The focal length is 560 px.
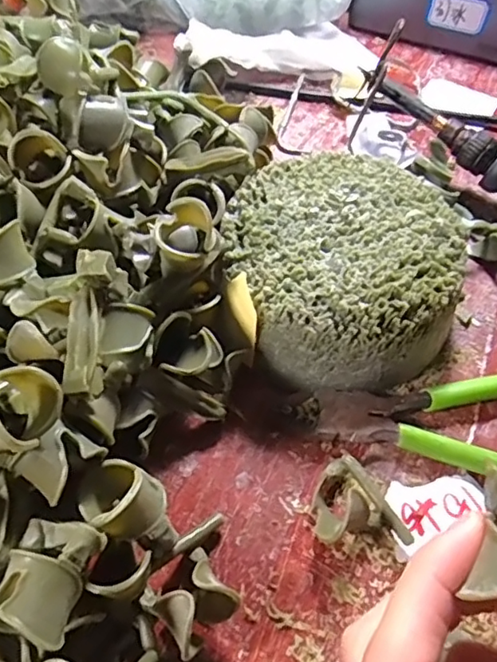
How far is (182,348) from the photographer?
22.4 cm

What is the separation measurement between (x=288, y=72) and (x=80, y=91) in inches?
6.27

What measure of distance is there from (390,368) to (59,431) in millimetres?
129

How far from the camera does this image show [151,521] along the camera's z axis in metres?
0.18

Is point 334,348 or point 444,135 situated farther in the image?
point 444,135

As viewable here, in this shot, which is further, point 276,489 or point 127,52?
point 127,52

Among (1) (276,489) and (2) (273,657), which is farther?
(1) (276,489)

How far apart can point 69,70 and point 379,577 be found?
236 mm

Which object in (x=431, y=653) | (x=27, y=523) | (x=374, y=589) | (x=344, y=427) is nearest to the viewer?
(x=431, y=653)

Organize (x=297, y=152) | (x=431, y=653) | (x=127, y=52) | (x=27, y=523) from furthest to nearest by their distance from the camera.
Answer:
(x=297, y=152) > (x=127, y=52) > (x=27, y=523) > (x=431, y=653)

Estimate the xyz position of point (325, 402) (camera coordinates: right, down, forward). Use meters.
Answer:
(0.031, 0.029, 0.226)

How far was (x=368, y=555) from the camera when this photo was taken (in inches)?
8.05

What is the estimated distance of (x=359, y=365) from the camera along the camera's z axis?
0.22m

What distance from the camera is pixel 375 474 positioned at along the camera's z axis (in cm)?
22.1

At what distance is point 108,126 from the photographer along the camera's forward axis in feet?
0.75

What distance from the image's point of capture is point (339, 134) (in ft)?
1.08

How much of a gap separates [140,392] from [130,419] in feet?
0.04

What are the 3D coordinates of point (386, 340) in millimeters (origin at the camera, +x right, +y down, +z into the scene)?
(52, 4, 212)

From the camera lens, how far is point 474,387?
0.23 meters

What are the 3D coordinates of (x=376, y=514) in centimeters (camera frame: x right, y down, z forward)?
(4.7, 6.7, 20.5)

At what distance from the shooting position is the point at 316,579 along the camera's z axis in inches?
7.85

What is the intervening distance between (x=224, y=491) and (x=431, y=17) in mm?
328

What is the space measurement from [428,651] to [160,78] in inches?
12.47
